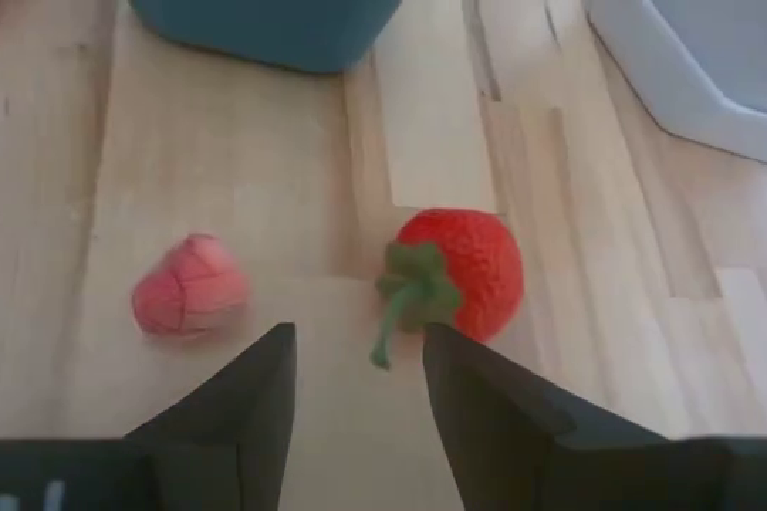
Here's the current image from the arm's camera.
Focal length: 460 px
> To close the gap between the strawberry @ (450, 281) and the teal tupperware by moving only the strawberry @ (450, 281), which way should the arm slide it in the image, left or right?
Left
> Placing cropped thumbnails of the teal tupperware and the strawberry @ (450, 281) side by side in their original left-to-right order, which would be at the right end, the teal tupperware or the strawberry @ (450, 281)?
The strawberry
